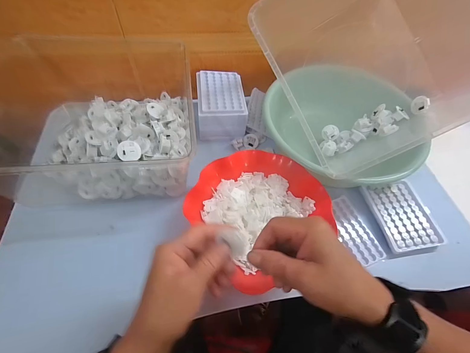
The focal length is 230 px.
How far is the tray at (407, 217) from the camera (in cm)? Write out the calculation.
Endpoints: (360, 188), (445, 242)
Real size: about 18.4 cm
Size in pixels = sqrt((445 - 360)^2 + (242 - 188)^2) = 101 px
Depth = focal length * real size / size in pixels = 230 * 18.4 / 101 = 41.9 cm
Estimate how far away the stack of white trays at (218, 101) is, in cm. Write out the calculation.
Endpoints: (221, 71), (221, 139)
Real size: about 14.8 cm
Size in pixels = 139 - 71 = 68 px
Depth = focal length * real size / size in pixels = 230 * 14.8 / 68 = 50.1 cm
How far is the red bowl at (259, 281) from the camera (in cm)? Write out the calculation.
Endpoints: (199, 175), (274, 285)
Real size: about 22.2 cm
Size in pixels = sqrt((274 - 199)^2 + (285 - 175)^2) = 133 px
Depth = focal length * real size / size in pixels = 230 * 22.2 / 133 = 38.4 cm
